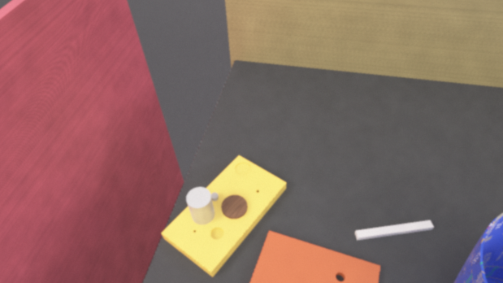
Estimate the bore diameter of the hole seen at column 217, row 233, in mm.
21
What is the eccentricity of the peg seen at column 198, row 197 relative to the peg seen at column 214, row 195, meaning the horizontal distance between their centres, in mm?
36
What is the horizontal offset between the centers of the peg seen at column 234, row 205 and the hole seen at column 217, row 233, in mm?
53
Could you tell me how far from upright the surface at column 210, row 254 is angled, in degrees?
90
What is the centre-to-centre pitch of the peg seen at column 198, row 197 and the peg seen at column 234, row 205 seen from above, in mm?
53
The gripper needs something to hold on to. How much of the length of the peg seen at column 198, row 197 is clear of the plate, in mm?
52
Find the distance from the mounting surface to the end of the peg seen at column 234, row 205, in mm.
6
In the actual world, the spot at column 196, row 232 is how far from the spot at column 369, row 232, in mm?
275
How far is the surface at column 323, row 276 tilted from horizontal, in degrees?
0
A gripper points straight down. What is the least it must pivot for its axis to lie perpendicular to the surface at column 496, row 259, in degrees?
81
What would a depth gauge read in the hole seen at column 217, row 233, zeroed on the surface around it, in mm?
7
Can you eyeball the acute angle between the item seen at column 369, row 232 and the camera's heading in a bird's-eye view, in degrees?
84
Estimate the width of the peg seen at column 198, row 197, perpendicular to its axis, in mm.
38
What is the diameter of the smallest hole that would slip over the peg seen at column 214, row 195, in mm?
13
